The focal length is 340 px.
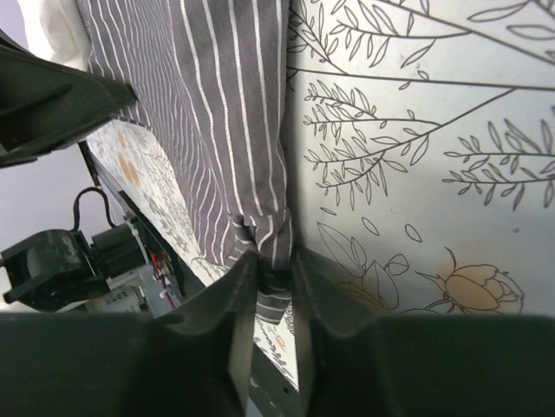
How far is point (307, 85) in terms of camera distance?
0.11 m

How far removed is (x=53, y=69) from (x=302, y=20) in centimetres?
18.0

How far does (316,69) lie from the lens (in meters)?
0.10

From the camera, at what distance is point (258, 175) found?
0.408 ft

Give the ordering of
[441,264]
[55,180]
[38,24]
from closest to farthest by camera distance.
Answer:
1. [441,264]
2. [38,24]
3. [55,180]

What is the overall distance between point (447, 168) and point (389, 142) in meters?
0.02

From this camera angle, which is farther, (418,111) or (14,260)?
(14,260)

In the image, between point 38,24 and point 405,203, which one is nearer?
point 405,203

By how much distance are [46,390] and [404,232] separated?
89 millimetres

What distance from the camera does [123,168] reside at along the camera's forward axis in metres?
0.41

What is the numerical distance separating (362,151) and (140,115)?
7.49 inches

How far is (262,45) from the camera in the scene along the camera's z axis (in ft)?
0.33

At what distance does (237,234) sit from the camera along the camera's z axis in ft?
0.48

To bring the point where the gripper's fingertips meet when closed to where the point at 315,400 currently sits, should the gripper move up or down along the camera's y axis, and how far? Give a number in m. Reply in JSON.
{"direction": "down", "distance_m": 0.022}

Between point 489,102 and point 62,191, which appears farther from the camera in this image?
point 62,191

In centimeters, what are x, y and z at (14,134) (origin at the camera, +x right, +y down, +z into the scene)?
(-16.0, -4.7, 20.5)

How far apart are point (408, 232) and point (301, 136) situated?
4.8 cm

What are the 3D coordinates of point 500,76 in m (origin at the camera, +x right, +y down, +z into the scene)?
(0.042, -0.026, 0.064)

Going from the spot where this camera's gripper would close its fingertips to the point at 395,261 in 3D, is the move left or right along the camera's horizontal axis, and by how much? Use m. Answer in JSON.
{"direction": "right", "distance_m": 0.038}

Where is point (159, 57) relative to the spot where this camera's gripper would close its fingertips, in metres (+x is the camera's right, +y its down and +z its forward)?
(-0.063, -0.102, 0.033)

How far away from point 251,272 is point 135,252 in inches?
13.49

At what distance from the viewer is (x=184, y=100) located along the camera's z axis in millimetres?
168

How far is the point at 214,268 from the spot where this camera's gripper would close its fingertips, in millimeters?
125

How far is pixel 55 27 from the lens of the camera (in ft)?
0.99

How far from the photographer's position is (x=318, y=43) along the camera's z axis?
9.6cm

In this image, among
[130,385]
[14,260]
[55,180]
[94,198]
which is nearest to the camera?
[130,385]

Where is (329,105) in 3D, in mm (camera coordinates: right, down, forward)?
(15, -32, 102)
